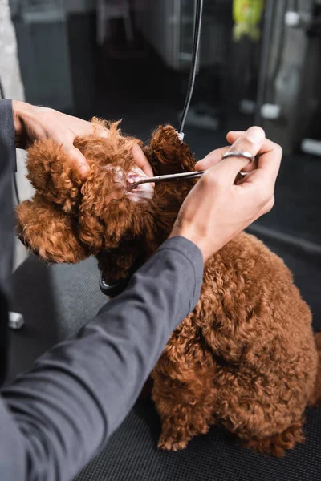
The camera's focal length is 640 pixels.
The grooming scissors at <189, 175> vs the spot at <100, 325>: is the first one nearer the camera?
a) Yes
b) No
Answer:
b
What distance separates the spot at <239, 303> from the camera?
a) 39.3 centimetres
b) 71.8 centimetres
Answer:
b
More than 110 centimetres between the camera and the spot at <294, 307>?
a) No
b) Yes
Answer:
a
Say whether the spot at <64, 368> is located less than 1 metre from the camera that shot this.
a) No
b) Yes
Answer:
b
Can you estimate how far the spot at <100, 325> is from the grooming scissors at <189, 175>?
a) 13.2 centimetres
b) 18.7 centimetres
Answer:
b
